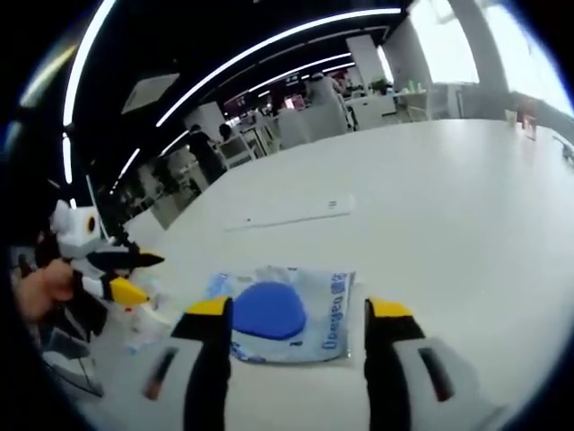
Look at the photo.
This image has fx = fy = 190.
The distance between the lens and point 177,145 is sixteen feet.
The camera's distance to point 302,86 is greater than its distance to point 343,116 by five feet.
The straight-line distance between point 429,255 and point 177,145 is twenty-one feet.
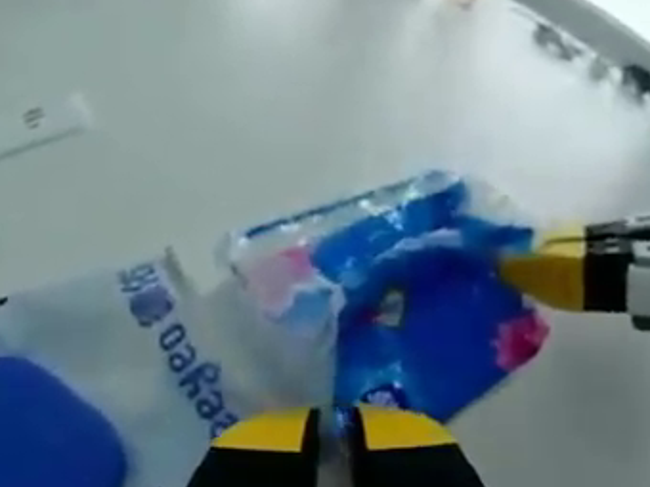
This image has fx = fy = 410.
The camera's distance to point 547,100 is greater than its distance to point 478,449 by one foot.
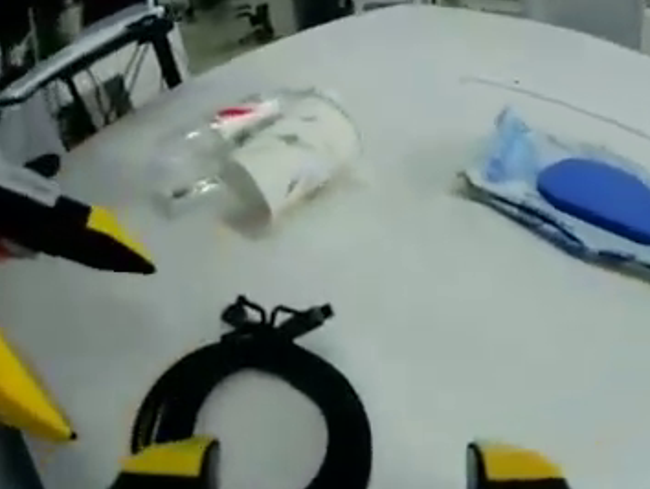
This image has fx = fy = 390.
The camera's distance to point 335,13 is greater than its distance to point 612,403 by ten feet.
